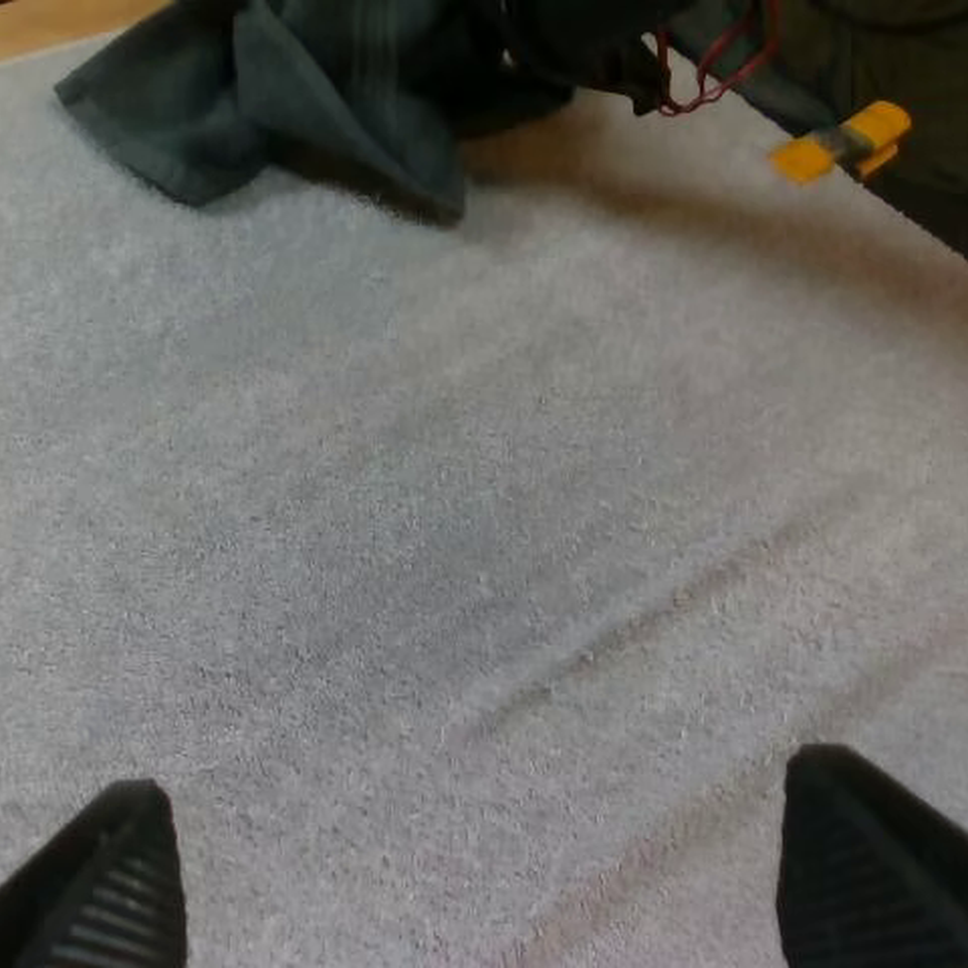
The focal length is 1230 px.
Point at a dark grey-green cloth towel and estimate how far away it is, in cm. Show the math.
Location: (212, 85)
Opposite edges: (69, 108), (551, 108)
Size in the image = 551 − 69 = 482 px
True size ≈ 25.4 cm
Depth = focal length × true size ÷ size in the image = 1230 × 25.4 ÷ 482 = 64.8 cm
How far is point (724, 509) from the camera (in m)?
0.511
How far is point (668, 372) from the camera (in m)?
0.562
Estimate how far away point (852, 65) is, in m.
0.734
